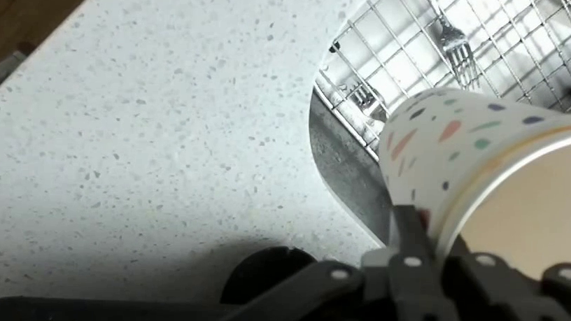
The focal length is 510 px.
From where the picture was taken, the cup at <452, 140> is about seven inches away.
Weighing point <307, 263> against point <254, 68> for camera distance, the nearer is point <254, 68>.
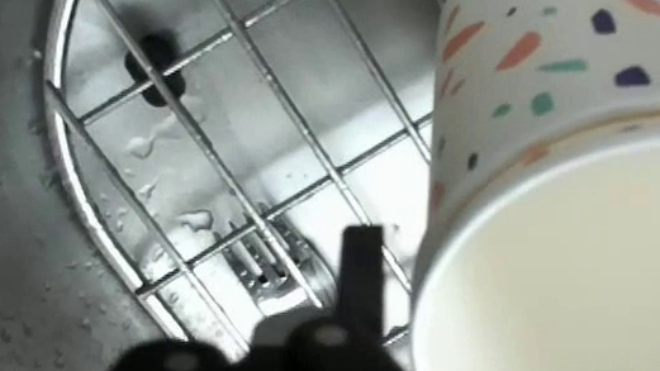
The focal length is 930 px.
From where the picture was taken, the fork at <264, 265> is about twelve inches away.
